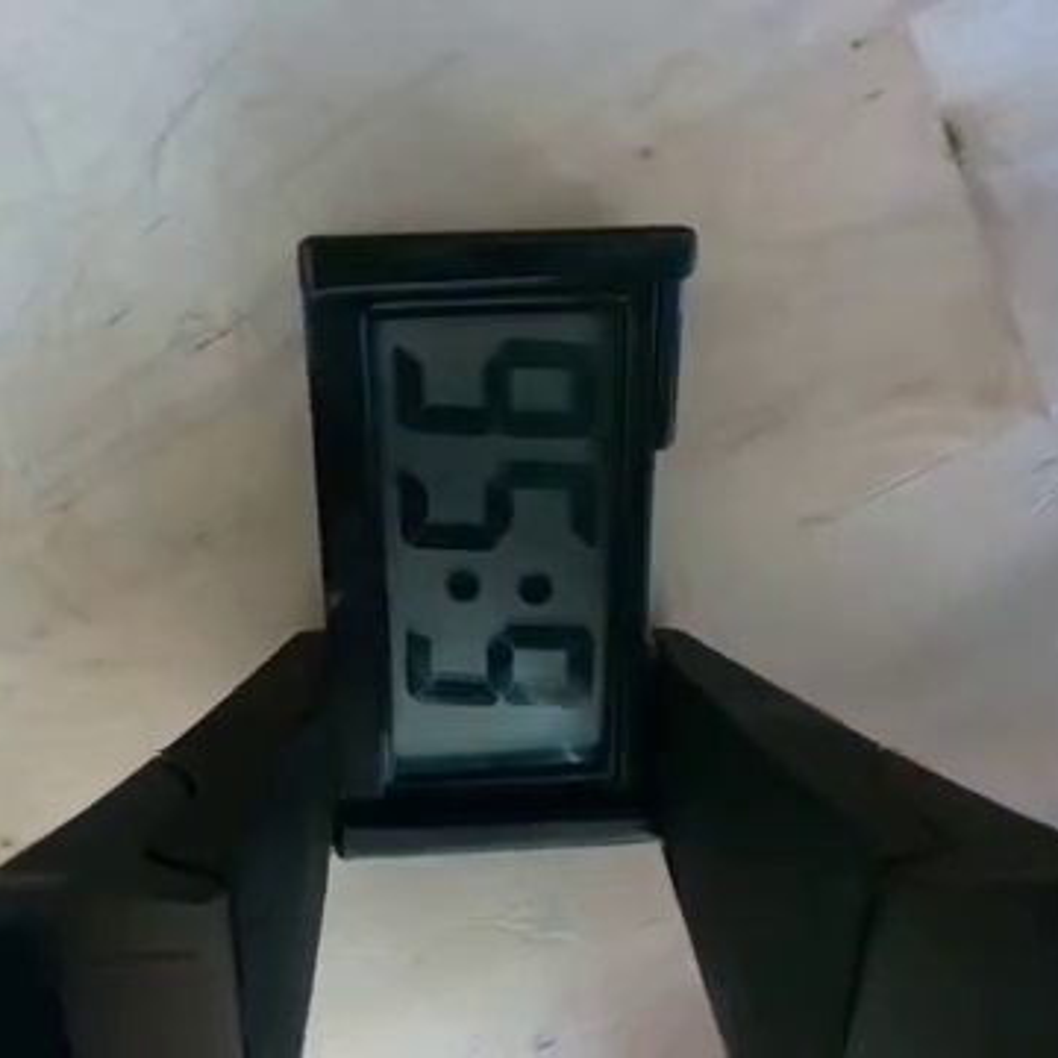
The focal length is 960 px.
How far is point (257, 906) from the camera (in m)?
0.068
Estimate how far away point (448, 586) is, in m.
0.096
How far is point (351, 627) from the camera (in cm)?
9.7
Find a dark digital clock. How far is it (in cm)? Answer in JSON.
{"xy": [495, 339], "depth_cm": 8.9}
